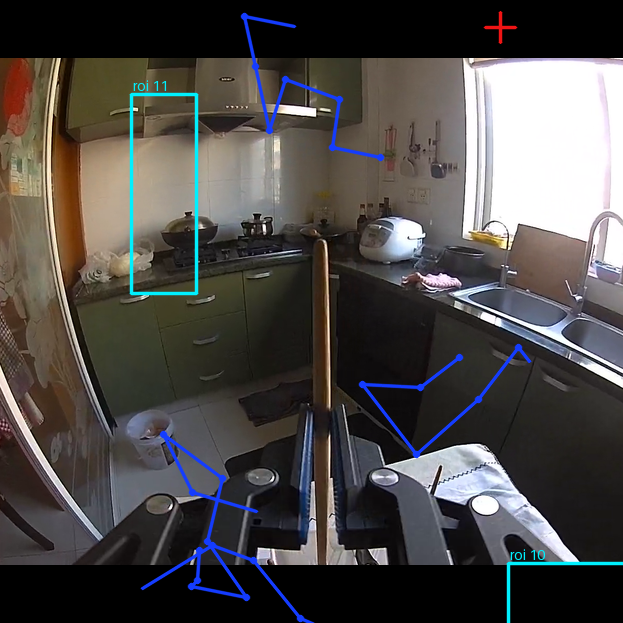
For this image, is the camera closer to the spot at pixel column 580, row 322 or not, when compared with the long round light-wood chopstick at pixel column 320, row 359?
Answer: No
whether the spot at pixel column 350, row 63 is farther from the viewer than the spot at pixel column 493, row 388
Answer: Yes
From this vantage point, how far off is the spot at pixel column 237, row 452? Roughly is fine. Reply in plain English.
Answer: The picture puts the spot at pixel column 237, row 452 at a depth of 5 ft.
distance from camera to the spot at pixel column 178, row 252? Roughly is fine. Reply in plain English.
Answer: The spot at pixel column 178, row 252 has a depth from the camera of 6 ft.
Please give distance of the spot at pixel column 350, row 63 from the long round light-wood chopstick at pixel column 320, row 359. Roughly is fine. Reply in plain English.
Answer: As the crow flies, the spot at pixel column 350, row 63 to the long round light-wood chopstick at pixel column 320, row 359 is 7 ft.
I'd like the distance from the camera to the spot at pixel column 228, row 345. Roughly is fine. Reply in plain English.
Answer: The spot at pixel column 228, row 345 is at a depth of 6 ft.
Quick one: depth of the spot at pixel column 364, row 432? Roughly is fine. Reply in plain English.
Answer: The estimated depth of the spot at pixel column 364, row 432 from the camera is 5 ft.
